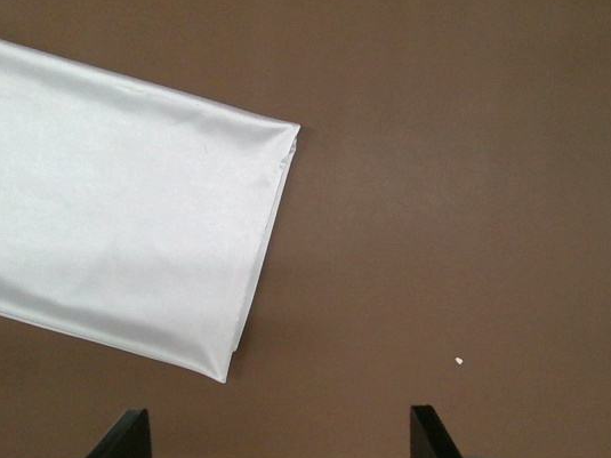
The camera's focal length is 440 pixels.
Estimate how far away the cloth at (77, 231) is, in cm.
57.8
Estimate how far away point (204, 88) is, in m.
0.573
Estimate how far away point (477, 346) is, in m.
0.593
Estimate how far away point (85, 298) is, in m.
0.581
